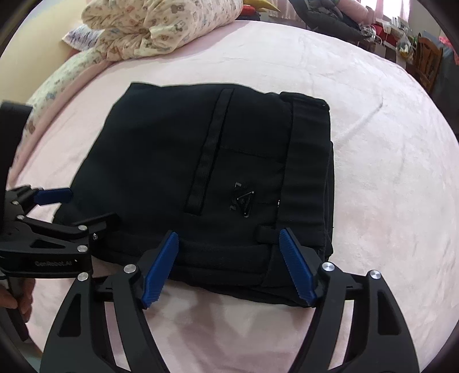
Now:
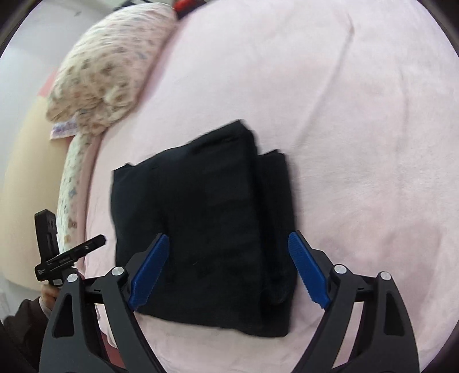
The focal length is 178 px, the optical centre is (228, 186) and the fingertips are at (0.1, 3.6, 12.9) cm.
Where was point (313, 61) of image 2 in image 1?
[351, 107]
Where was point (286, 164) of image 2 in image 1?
[332, 152]
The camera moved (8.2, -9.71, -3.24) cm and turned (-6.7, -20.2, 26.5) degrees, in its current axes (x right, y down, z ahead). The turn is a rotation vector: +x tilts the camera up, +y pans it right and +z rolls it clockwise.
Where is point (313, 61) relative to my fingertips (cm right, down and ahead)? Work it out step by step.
In image 1: (351, 107)
Lens distortion: too large to triangulate
Depth: about 17.3 cm
Right of the camera: about 11.3 cm
Down from the camera: about -16.7 cm
Offset = (right, down, depth) - fingertips = (11.3, -16.7, 17.3) - (0.1, 3.6, 12.9) = (11.2, -20.3, 4.4) cm
Would the fingertips close on that exact spot? no
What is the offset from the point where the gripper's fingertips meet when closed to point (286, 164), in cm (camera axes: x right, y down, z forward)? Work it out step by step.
In image 1: (332, 152)
Lens distortion: too large to triangulate
Depth: about 15.4 cm
Right of the camera: about 5.2 cm
Down from the camera: about -2.0 cm
Offset = (right, down, depth) - fingertips = (5.2, -2.0, 15.4) - (0.1, 3.6, 12.9) = (5.1, -5.6, 2.5) cm
Would the fingertips close on that exact spot? no
